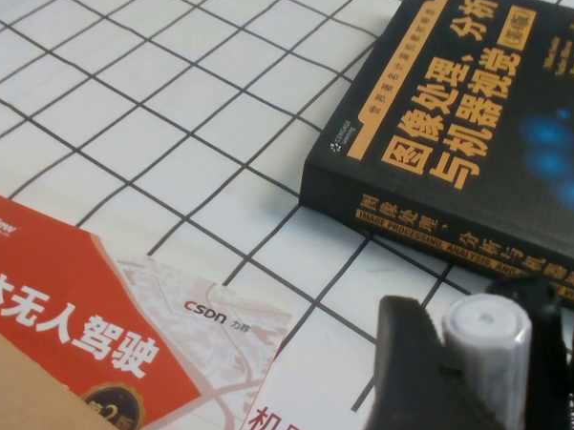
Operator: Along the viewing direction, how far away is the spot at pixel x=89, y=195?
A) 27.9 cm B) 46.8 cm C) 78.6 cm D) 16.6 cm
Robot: A
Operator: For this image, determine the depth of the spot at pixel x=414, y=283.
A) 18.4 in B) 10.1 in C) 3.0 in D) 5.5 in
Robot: B
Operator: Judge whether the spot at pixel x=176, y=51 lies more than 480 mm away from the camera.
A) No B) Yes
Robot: A
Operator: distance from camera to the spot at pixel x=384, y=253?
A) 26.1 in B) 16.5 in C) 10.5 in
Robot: C
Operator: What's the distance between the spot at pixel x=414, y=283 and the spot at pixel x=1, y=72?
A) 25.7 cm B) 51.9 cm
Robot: A
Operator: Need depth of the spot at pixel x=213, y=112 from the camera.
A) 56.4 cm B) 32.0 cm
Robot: B
